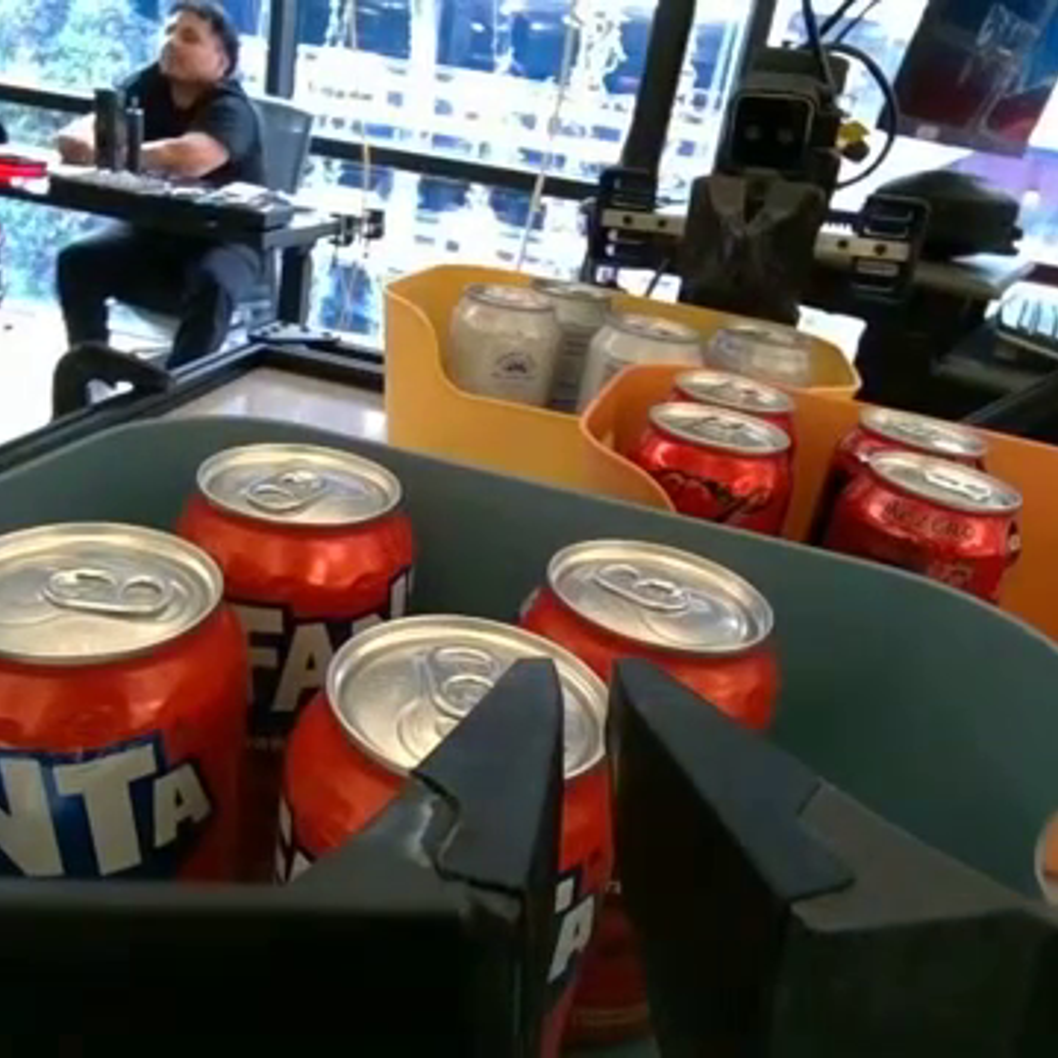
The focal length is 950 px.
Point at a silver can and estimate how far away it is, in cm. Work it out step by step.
Position in the image: (506, 333)
Opposite edges: (492, 394), (514, 285)
Span in pixels = √((514 − 492)² + (394 − 285)²) = 111 px
True span ≈ 6.7 cm
Distance = focal length × true span ÷ span in pixels = 950 × 6.7 ÷ 111 = 57.3 cm
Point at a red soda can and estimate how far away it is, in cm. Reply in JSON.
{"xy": [292, 515], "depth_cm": 23.9}
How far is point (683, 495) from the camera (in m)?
0.352
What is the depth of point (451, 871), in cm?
6.1
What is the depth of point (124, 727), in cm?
17.8
